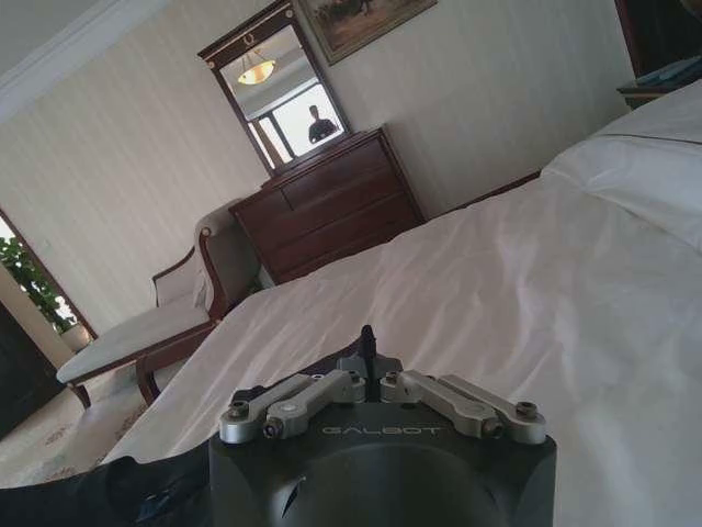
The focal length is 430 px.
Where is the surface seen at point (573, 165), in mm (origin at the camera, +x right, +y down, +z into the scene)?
(561, -254, 1054)

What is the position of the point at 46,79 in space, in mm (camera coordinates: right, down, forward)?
(-2273, -1429, 3219)

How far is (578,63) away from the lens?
2.77m

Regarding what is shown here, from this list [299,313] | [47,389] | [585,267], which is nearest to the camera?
[585,267]

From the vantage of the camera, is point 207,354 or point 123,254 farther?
point 123,254

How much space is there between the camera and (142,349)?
3.09 meters

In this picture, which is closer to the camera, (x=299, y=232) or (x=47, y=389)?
(x=299, y=232)

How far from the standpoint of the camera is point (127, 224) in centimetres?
362.8

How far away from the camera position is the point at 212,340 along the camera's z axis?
1198mm

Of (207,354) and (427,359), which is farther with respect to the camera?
(207,354)

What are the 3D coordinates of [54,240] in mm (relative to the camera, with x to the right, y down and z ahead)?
(-2592, -238, 3772)

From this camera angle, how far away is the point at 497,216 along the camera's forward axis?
105.0cm

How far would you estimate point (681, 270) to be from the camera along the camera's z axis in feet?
1.79

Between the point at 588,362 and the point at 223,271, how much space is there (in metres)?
2.68

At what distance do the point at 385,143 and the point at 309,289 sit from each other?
5.573ft

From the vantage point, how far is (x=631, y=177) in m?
0.80

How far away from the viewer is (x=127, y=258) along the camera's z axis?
3.75 meters

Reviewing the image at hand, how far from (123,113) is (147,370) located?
2.49 m

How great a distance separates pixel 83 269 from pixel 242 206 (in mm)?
1960

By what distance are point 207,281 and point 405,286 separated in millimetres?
2252

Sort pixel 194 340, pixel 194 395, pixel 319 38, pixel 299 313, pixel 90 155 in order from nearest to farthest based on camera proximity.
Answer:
pixel 194 395, pixel 299 313, pixel 194 340, pixel 319 38, pixel 90 155

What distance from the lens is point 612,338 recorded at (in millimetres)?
491

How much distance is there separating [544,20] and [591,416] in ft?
9.99
